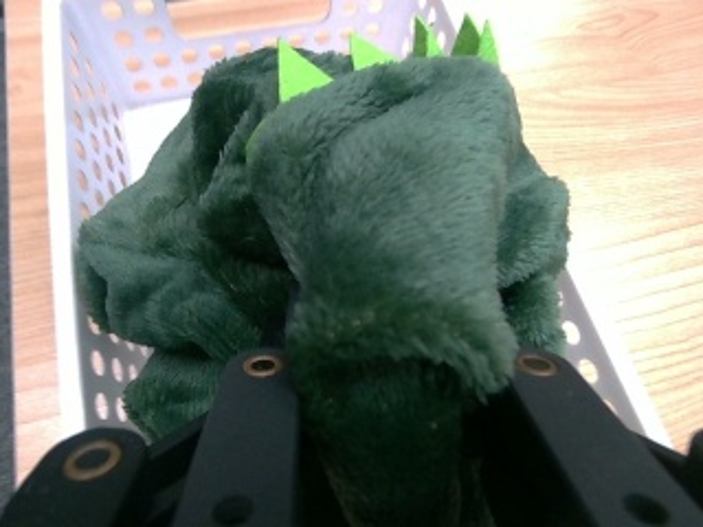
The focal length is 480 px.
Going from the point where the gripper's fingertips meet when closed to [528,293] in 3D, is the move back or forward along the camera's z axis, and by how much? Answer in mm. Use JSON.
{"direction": "back", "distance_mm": 18}

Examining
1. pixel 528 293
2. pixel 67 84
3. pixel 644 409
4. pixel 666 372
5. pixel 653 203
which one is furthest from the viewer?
pixel 653 203

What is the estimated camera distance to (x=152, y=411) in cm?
10.7

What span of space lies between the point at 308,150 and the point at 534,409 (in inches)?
1.85

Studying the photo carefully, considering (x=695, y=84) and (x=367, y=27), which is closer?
(x=367, y=27)

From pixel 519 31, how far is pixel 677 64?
0.339 ft

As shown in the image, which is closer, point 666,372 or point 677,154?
point 666,372

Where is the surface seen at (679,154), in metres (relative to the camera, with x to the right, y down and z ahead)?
(0.191, -0.064, 0.288)

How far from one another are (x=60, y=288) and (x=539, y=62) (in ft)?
0.967

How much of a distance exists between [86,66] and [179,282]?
161mm

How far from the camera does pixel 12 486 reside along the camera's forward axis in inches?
27.35

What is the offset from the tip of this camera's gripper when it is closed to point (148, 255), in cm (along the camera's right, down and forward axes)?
(-5.3, -0.8, 0.0)

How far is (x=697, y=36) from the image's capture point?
0.328 m

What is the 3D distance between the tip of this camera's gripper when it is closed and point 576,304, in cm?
9.2

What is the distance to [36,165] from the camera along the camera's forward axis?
23.8cm

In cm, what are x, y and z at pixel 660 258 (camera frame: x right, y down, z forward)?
(16.3, -0.3, 26.1)

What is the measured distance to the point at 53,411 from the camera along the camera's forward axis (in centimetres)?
19.8

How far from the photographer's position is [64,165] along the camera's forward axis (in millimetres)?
159

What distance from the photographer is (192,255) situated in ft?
0.344

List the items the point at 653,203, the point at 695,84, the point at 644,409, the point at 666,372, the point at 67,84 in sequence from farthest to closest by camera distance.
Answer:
the point at 695,84
the point at 653,203
the point at 666,372
the point at 67,84
the point at 644,409

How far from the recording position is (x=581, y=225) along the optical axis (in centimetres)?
26.3

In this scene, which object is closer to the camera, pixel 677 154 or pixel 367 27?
pixel 367 27

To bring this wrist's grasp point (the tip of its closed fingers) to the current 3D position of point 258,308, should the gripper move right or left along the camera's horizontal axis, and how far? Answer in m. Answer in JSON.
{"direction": "left", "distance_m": 0.023}

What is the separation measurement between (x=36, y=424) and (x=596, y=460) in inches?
8.66

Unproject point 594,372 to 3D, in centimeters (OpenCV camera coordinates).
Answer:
(8.4, 3.8, 17.0)

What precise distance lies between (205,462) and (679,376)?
0.255 m

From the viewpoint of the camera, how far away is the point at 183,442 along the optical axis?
6.9 centimetres
